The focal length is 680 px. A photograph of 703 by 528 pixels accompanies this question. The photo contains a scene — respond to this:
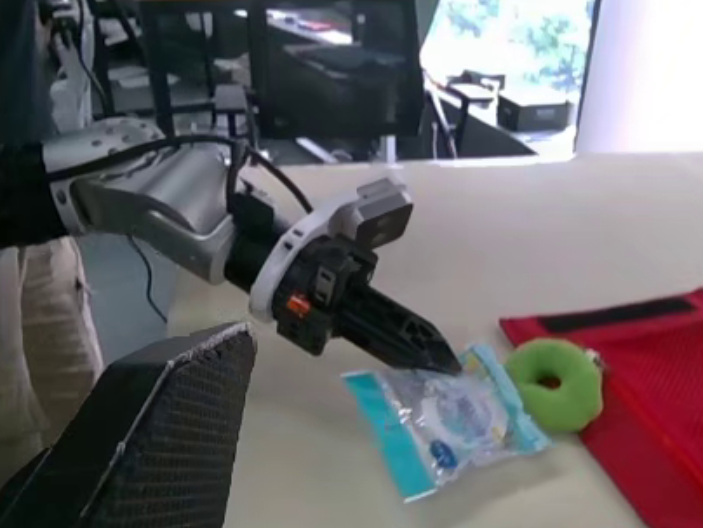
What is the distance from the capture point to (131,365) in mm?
80

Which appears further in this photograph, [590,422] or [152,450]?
[590,422]

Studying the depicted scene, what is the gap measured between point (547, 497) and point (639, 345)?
0.145 m

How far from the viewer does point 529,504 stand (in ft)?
1.196

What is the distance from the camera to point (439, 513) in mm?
360

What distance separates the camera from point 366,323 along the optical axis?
0.395 metres

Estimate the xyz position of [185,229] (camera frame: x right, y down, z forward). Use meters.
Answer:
(-0.091, -0.019, 0.388)

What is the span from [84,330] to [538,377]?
558 mm

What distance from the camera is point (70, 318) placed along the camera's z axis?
2.533 ft

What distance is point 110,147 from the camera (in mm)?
407

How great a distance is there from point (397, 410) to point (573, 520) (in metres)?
0.114

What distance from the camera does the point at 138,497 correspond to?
0.066 m

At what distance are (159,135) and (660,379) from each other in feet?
1.133

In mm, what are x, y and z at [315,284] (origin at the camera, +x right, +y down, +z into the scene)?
(-19, 12, 385)

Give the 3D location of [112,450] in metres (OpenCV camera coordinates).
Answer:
(-0.022, 0.017, 0.065)

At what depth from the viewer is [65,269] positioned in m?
0.756

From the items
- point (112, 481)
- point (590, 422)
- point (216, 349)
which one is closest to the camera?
point (112, 481)

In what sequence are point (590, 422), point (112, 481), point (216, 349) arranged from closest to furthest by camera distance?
point (112, 481) → point (216, 349) → point (590, 422)

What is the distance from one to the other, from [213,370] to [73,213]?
0.356 m

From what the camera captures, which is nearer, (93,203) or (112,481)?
(112,481)

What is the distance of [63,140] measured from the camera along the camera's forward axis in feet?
1.362

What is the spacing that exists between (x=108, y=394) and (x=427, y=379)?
34.0 centimetres

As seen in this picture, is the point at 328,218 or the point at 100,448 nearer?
the point at 100,448
